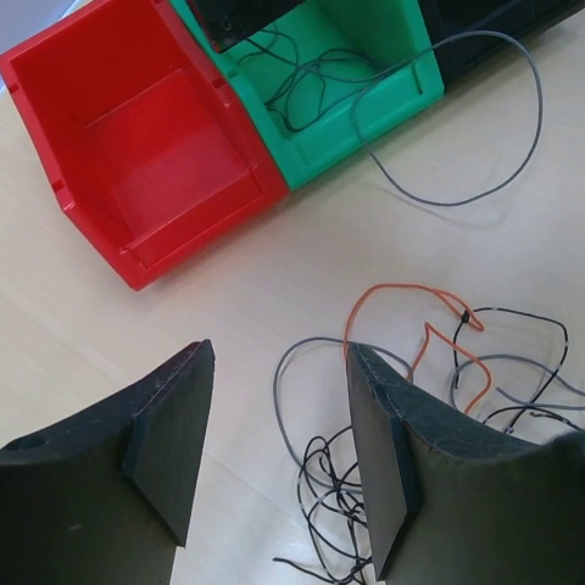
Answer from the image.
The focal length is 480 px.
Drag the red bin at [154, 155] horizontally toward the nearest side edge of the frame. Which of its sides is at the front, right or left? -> Left
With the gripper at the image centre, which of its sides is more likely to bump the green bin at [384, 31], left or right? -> Right
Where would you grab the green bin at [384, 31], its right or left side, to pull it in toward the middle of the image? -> Left
